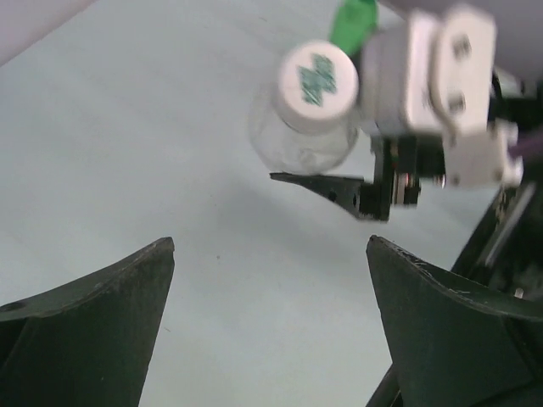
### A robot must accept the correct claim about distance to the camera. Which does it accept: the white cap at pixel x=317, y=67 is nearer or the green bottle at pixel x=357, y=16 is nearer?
The white cap is nearer.

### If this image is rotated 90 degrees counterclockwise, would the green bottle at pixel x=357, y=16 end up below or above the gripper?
Above.

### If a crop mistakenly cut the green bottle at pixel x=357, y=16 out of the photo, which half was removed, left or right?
Right.

